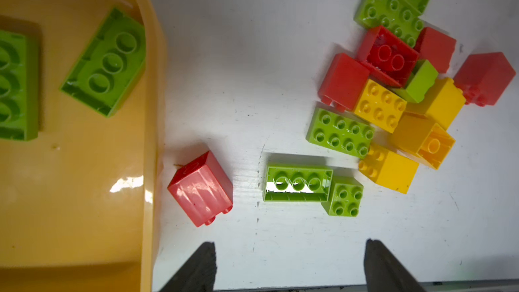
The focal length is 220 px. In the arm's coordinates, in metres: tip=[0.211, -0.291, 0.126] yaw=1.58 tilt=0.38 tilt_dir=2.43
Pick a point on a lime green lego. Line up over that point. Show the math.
Lime green lego: pixel (102, 79)
Spot straight below the gripper: (257, 160)
Offset right in the picture ~ -0.106 m
Offset up in the picture ~ 0.069 m
Picture right, in the arm's axes = (cos(yaw), sin(yaw)) = (cos(1.58), sin(1.58)) = (-0.009, 1.000)
Picture up, in the arm's axes = (-sin(yaw), cos(yaw)) = (-1.000, -0.009)
Move = offset right * picture right + offset up * picture up = -0.106 * (-0.009, 1.000) + 0.069 * (-1.000, -0.009) = (-0.068, -0.107) m
New position = tip + move = (0.211, -0.291) + (-0.068, -0.107) = (0.143, -0.398) m
Length of the move = sqrt((-0.068)**2 + (-0.107)**2) = 0.127 m
Lined up before the move (within 0.02 m)? 0.127 >= 0.02, so no
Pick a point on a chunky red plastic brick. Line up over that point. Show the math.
Chunky red plastic brick: pixel (199, 188)
Spot straight below the gripper: (257, 160)
Offset right in the picture ~ -0.046 m
Offset up in the picture ~ -0.006 m
Picture right, in the arm's axes = (cos(yaw), sin(yaw)) = (cos(1.58), sin(1.58)) = (-0.009, 1.000)
Picture up, in the arm's axes = (-sin(yaw), cos(yaw)) = (-1.000, -0.009)
Move = offset right * picture right + offset up * picture up = -0.046 * (-0.009, 1.000) + (-0.006) * (-1.000, -0.009) = (0.006, -0.046) m
New position = tip + move = (0.211, -0.291) + (0.006, -0.046) = (0.217, -0.337) m
Length of the move = sqrt(0.006**2 + (-0.046)**2) = 0.046 m
Lined up before the move (within 0.02 m)? 0.046 >= 0.02, so no
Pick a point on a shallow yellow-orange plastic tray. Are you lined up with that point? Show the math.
Shallow yellow-orange plastic tray: pixel (66, 226)
Spot straight below the gripper: (257, 160)
Offset right in the picture ~ -0.148 m
Offset up in the picture ~ -0.036 m
Picture right, in the arm's axes = (cos(yaw), sin(yaw)) = (cos(1.58), sin(1.58)) = (-0.009, 1.000)
Picture up, in the arm's axes = (-sin(yaw), cos(yaw)) = (-1.000, -0.009)
Move = offset right * picture right + offset up * picture up = -0.148 * (-0.009, 1.000) + (-0.036) * (-1.000, -0.009) = (0.037, -0.148) m
New position = tip + move = (0.211, -0.291) + (0.037, -0.148) = (0.248, -0.439) m
Length of the move = sqrt(0.037**2 + (-0.148)**2) = 0.153 m
Lined up (within 0.02 m)? 0.153 >= 0.02, so no
